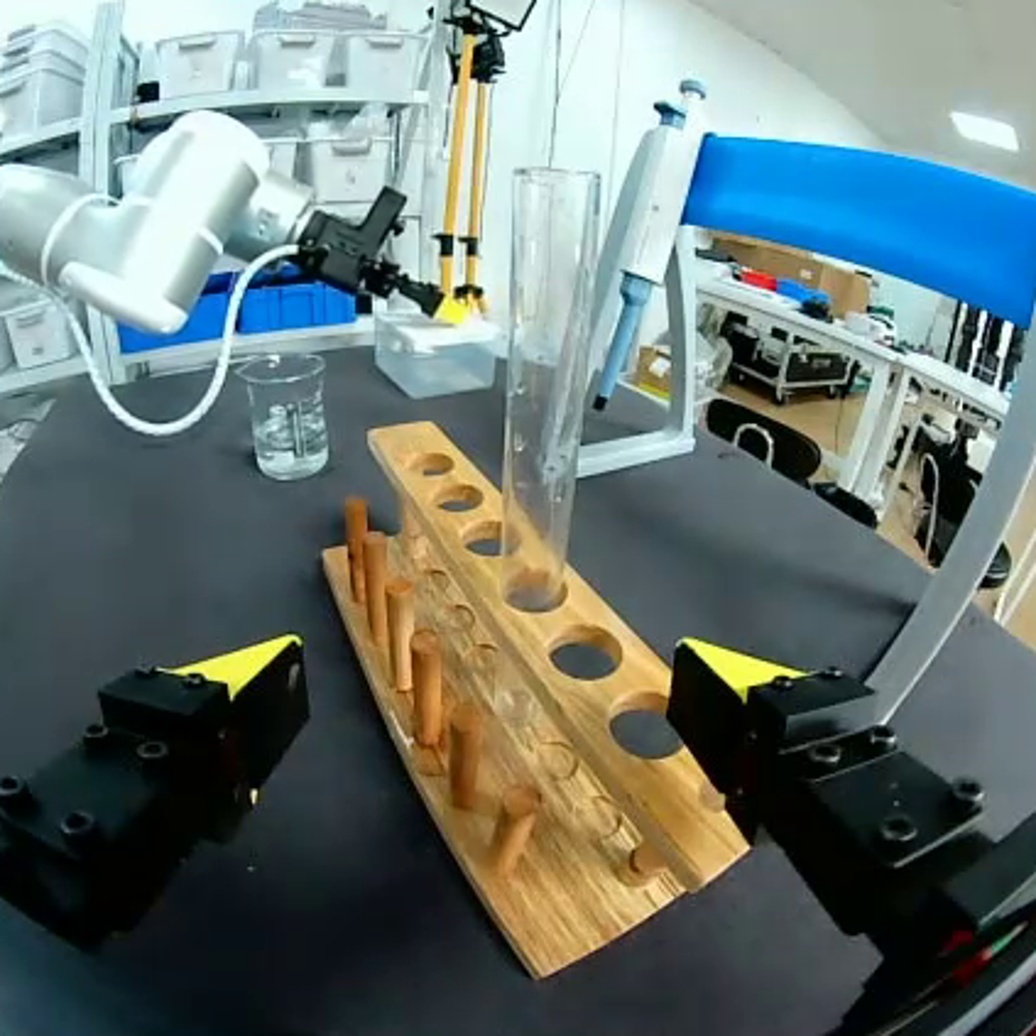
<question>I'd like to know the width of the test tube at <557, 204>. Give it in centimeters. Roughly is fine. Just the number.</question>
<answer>2</answer>
